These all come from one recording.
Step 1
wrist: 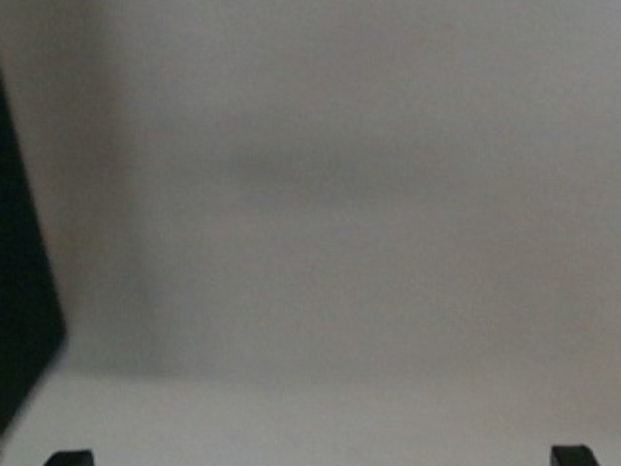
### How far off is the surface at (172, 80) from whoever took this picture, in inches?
Somewhere near 15.4 inches.

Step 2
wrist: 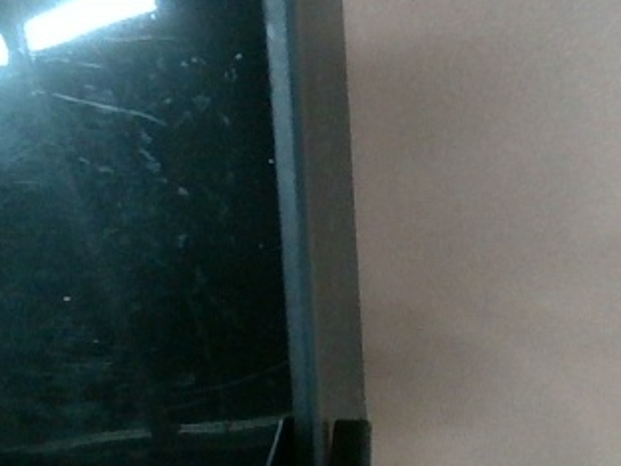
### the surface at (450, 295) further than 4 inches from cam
yes

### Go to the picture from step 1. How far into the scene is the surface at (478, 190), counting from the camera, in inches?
15.0 inches from the camera.

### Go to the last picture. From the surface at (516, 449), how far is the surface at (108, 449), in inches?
Close to 4.7 inches.

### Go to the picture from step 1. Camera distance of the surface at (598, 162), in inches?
Somewhere near 14.2 inches.

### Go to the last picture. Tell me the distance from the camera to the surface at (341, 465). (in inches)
The depth is 5.6 inches.

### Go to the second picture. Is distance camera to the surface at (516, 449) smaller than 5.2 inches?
no

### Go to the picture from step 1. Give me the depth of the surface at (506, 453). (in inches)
18.0 inches, roughly.

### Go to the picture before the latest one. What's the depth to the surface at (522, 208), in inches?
15.0 inches, roughly.

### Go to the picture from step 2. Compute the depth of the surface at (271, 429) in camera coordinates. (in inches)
Roughly 8.6 inches.

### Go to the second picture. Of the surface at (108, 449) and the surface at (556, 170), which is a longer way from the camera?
I think the surface at (108, 449).

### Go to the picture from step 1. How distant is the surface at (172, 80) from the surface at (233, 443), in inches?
Roughly 9.4 inches.

